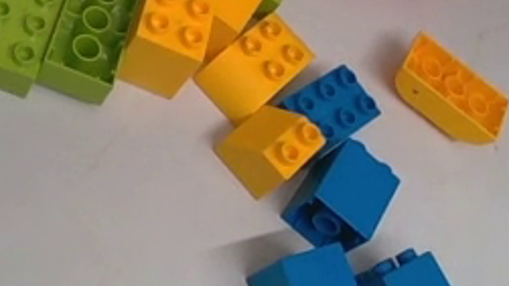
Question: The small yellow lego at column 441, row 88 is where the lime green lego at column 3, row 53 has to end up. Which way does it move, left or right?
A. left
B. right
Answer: B.

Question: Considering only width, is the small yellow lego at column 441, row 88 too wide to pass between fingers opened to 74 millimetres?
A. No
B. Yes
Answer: A.

